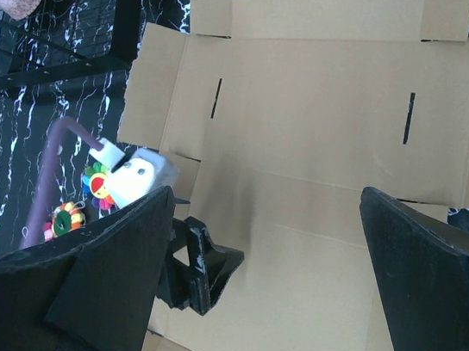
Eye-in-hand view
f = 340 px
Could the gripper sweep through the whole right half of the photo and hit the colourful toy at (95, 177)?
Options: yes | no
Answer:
no
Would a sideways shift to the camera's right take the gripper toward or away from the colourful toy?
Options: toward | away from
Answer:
away from
